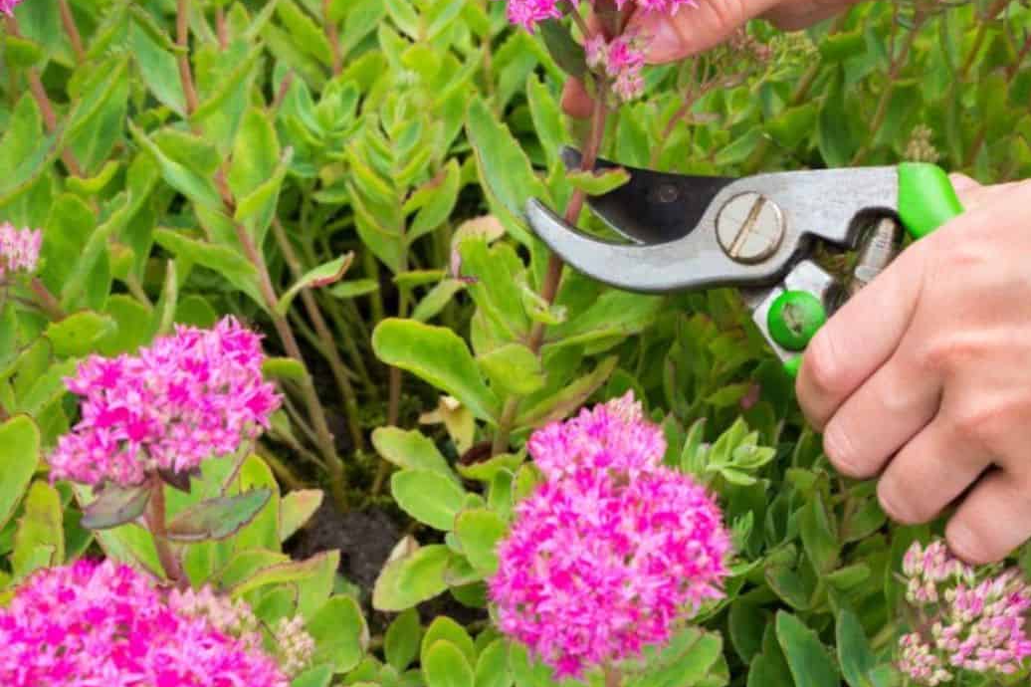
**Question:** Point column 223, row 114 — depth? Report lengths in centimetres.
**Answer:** Approx. 69.2 centimetres

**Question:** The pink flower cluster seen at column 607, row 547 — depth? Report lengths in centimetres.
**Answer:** Approx. 52.4 centimetres

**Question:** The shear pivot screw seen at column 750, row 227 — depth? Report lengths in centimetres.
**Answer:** Approx. 61.2 centimetres

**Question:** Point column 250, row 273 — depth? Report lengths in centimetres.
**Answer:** Approx. 69.2 centimetres

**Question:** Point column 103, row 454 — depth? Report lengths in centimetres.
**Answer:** Approx. 52.9 centimetres

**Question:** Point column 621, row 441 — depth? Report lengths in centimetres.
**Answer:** Approx. 54.6 centimetres

